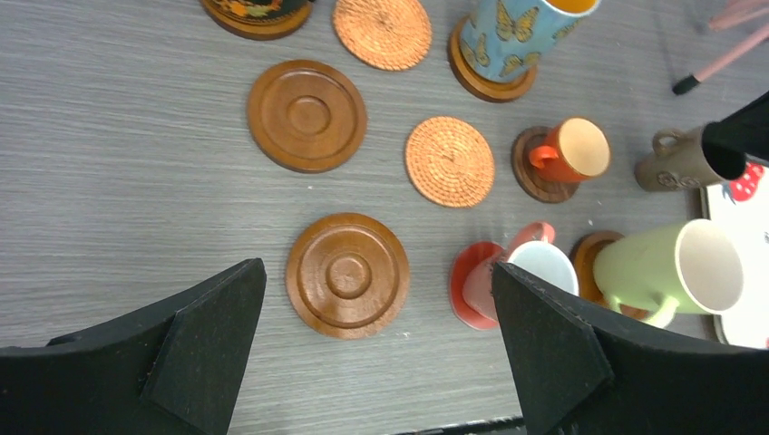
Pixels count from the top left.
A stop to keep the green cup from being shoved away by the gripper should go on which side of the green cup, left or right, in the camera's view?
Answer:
right
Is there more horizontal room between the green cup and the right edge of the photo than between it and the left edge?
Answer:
no
